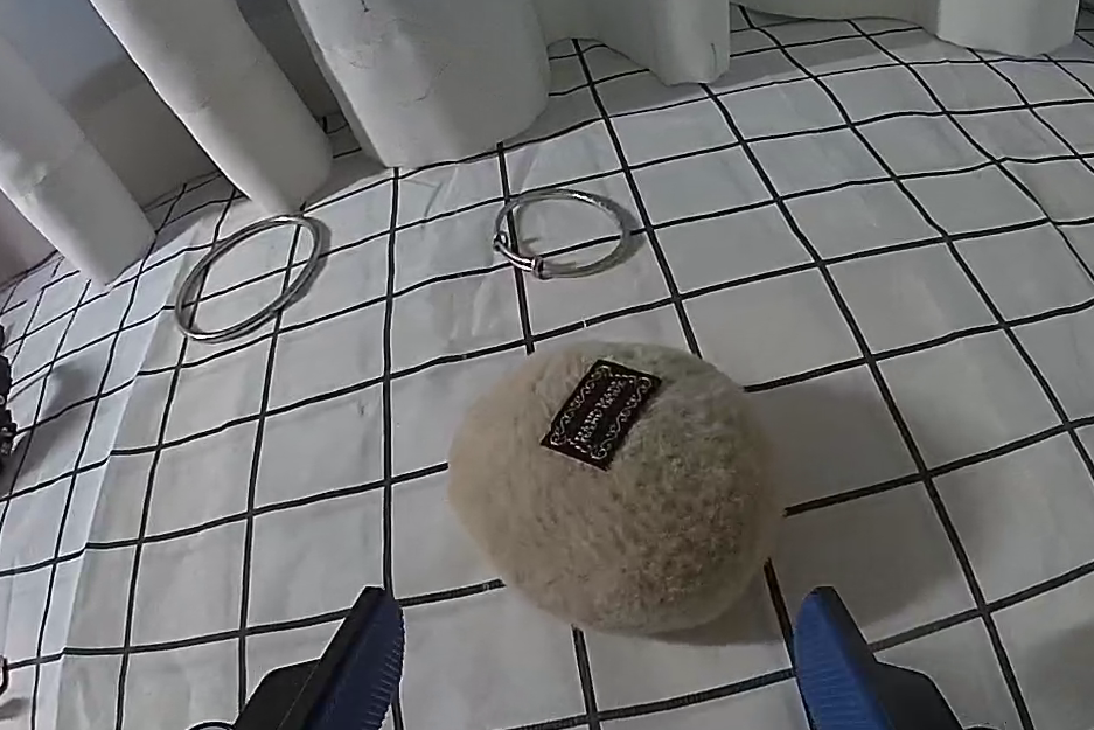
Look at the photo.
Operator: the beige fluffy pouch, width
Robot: 7cm.
